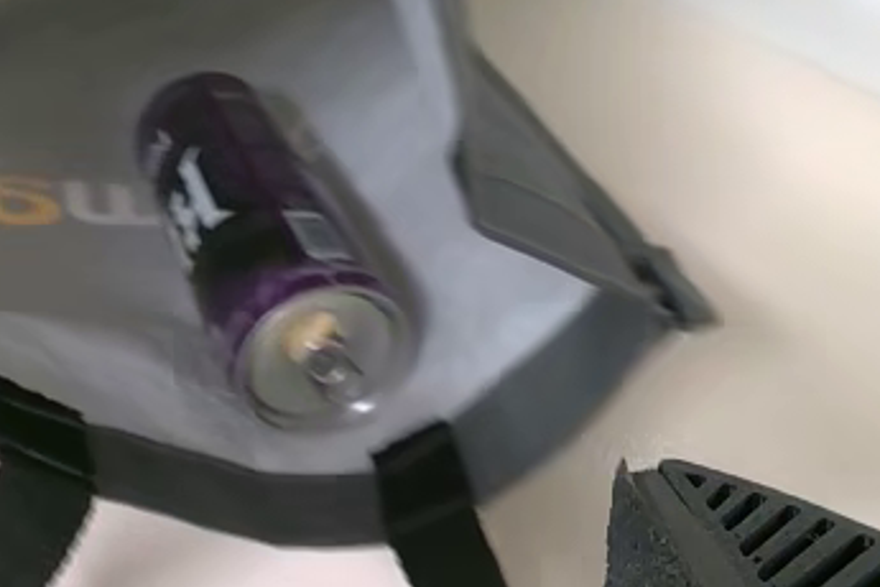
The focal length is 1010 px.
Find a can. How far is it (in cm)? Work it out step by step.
Position in the image: (312, 333)
Edges: (192, 287), (340, 213)
Size in the image = sqrt((340 - 192)**2 + (287 - 213)**2) = 165 px
Real size ~ 5.2 cm
Depth = focal length * real size / size in the image = 1010 * 5.2 / 165 = 31.8 cm
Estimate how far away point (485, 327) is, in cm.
30.2
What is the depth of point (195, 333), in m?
0.34
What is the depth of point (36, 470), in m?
0.25
